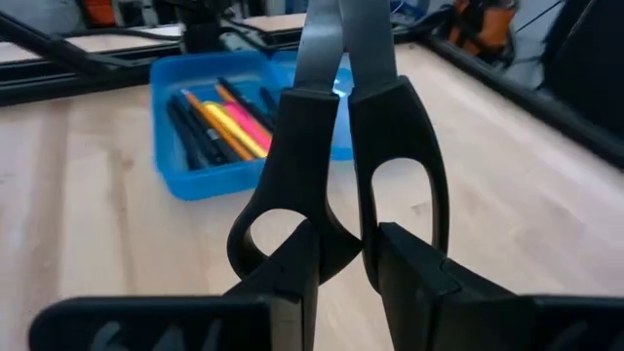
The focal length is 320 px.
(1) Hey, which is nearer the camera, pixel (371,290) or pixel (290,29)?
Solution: Pixel (371,290)
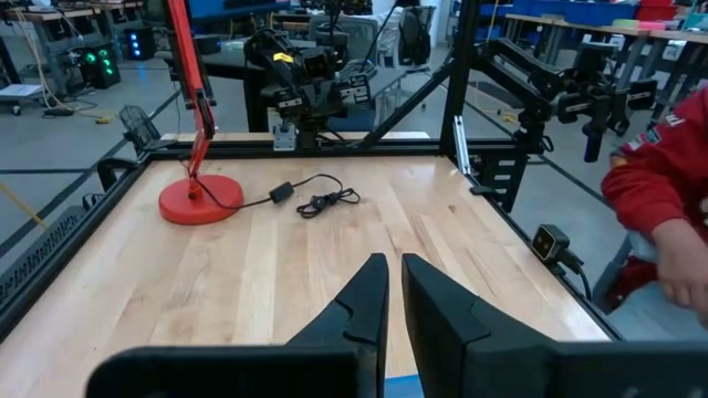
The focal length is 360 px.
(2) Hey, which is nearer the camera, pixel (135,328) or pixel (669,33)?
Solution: Pixel (135,328)
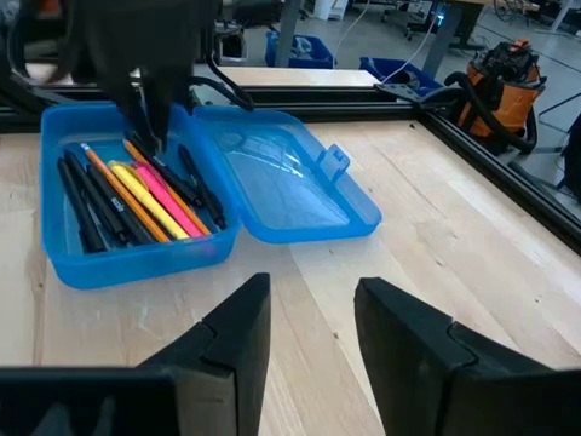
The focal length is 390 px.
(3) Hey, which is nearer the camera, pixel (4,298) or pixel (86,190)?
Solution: Pixel (4,298)
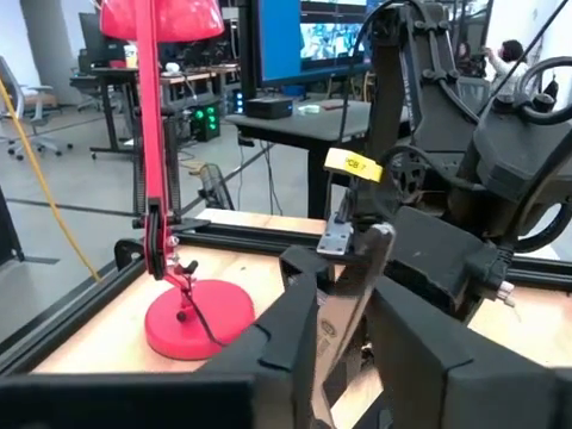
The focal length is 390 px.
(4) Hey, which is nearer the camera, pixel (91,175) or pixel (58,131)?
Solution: Pixel (91,175)
